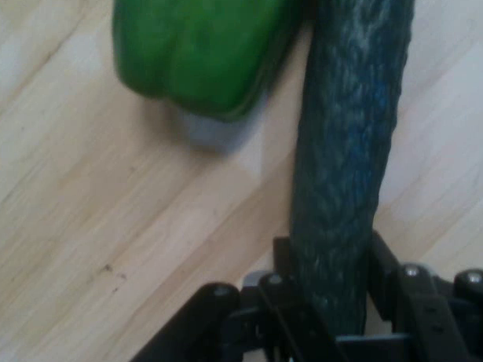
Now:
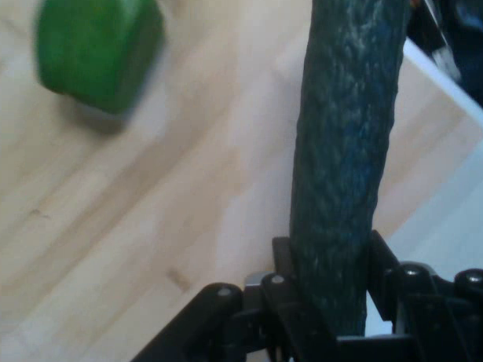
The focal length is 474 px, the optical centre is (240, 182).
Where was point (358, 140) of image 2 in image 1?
moved
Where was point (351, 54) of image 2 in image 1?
moved
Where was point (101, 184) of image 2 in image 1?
[203, 229]
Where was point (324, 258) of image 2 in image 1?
moved
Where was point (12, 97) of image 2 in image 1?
[73, 96]
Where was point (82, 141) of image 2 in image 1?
[175, 163]
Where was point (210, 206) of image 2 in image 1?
hidden
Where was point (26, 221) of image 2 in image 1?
[93, 281]
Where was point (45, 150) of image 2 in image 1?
[121, 176]
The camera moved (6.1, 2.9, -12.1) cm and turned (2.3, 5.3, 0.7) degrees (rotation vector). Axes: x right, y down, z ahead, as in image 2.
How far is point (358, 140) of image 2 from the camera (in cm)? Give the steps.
In image 1: it moved, so can't triangulate
Depth ≈ 15.6 cm
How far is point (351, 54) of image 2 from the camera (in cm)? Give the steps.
In image 1: it moved, so can't triangulate
Depth ≈ 15.2 cm
